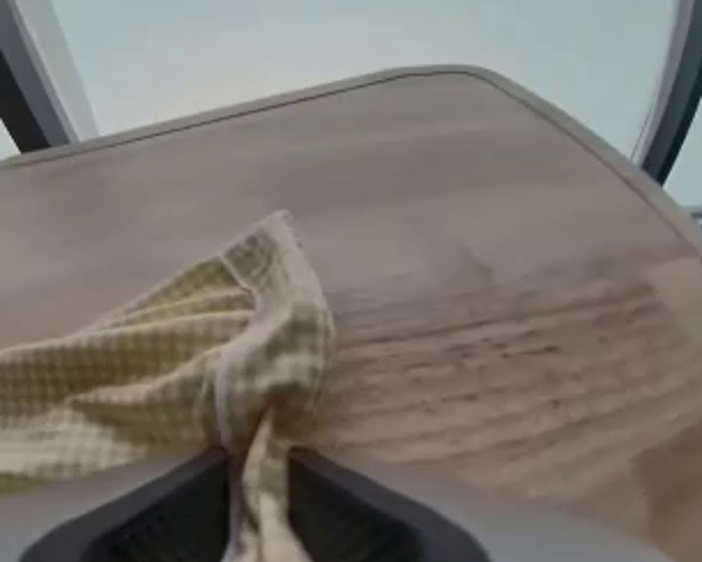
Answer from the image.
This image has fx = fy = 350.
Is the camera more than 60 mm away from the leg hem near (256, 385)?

yes

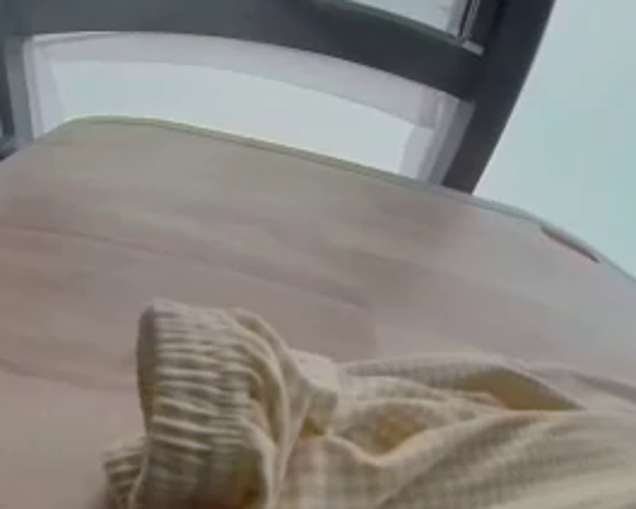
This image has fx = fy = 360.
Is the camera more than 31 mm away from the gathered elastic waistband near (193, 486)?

yes

